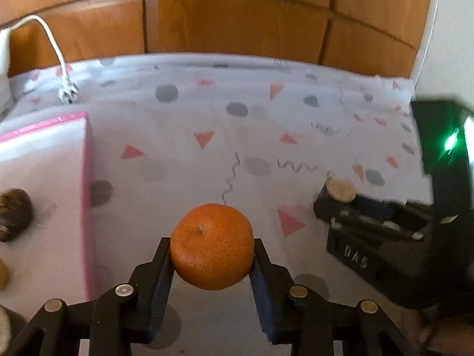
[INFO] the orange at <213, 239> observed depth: 0.10 m
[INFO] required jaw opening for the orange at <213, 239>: 0.04 m
